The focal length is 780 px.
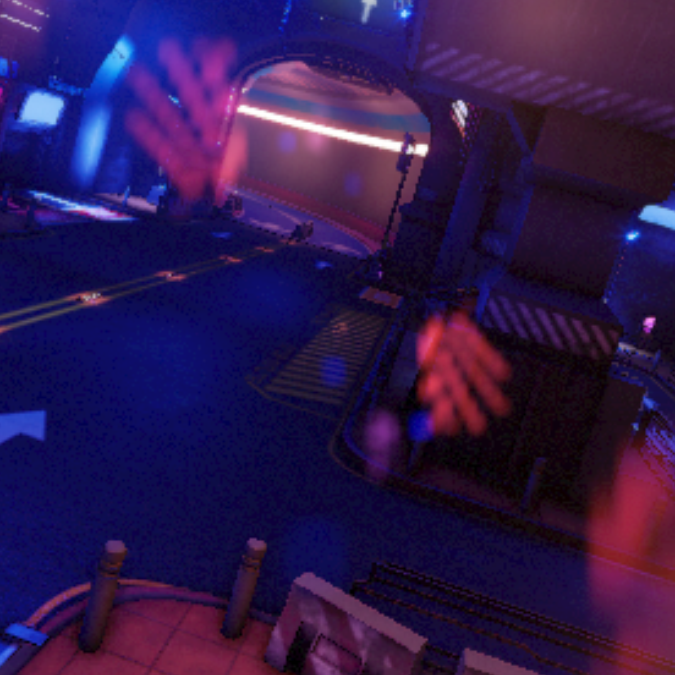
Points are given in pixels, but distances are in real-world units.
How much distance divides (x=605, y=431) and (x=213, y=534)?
27.1 ft

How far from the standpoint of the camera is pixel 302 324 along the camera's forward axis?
84.7 feet

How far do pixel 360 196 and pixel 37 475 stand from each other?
6069 cm

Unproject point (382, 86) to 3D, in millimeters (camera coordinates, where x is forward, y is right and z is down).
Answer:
(49422, 2932, -16514)

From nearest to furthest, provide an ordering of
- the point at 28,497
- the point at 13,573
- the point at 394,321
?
the point at 13,573 → the point at 28,497 → the point at 394,321

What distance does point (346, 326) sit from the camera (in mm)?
27517

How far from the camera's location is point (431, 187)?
4364 cm

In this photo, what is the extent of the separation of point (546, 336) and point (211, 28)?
1241 inches

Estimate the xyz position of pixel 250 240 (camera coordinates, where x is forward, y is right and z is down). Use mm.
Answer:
(42427, -4741, -5510)

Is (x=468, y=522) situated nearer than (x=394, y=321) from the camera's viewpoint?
Yes

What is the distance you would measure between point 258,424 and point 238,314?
926cm

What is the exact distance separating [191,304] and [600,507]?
13.4 m

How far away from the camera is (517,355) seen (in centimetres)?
1557

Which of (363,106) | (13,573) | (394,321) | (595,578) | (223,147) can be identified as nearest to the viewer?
(13,573)

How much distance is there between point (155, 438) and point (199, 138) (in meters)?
34.4

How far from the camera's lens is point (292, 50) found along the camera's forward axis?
45.8 metres

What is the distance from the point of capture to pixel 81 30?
43.2m

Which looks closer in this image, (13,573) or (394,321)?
(13,573)

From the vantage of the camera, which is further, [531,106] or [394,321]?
[394,321]

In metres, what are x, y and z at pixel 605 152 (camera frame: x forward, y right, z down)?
(15.05, 5.26, -3.70)

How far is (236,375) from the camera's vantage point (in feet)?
60.4

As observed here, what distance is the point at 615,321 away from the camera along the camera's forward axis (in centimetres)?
1567

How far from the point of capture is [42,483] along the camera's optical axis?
1115cm
